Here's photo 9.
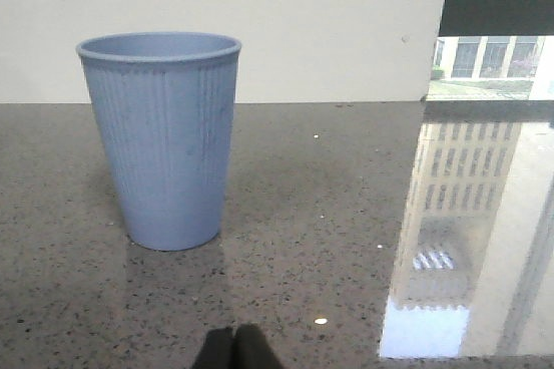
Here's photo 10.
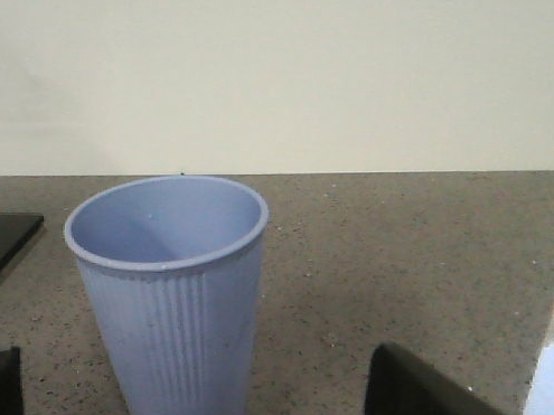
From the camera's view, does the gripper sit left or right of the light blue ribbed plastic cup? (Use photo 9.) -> right
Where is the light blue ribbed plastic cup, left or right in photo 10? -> left
